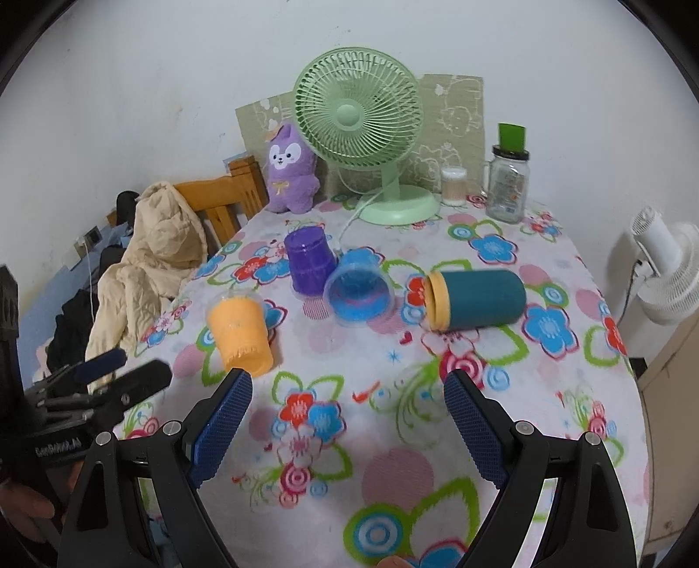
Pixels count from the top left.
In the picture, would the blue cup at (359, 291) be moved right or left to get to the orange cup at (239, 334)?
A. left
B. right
A.
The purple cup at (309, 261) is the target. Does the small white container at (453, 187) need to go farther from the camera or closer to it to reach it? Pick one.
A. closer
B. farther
A.
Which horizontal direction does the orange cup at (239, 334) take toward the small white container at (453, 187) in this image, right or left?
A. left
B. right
B.
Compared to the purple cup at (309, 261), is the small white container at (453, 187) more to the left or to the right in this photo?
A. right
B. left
A.
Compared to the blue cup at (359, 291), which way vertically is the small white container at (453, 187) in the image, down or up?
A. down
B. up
B.
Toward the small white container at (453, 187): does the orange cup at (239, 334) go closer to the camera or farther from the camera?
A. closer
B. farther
B.
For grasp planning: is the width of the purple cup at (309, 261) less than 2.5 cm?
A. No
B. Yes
A.
